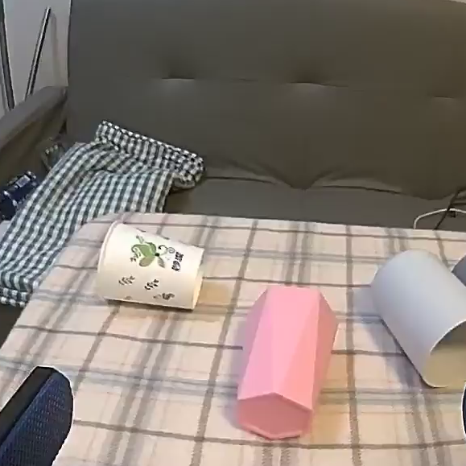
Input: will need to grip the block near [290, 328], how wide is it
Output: 55 millimeters
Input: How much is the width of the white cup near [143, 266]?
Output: 58 millimeters
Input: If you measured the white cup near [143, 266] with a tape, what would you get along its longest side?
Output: 85 millimeters
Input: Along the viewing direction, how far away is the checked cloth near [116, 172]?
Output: 987 millimeters
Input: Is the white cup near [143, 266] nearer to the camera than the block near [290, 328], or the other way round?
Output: the block
